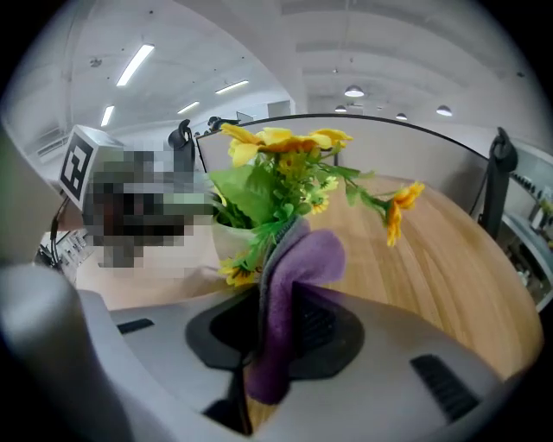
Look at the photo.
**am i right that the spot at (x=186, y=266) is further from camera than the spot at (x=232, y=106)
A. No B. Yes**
A

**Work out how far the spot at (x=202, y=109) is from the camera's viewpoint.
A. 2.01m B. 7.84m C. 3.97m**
C

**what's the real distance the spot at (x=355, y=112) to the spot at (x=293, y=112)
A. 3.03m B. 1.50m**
A

